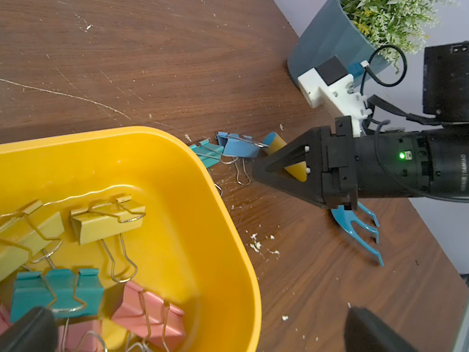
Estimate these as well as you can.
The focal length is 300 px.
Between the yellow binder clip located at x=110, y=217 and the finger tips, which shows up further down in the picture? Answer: the finger tips
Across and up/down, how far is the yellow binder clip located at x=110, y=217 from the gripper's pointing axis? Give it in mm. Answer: left: 63, down: 62
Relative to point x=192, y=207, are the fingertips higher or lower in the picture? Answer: lower
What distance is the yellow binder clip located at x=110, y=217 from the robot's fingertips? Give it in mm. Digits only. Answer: 144
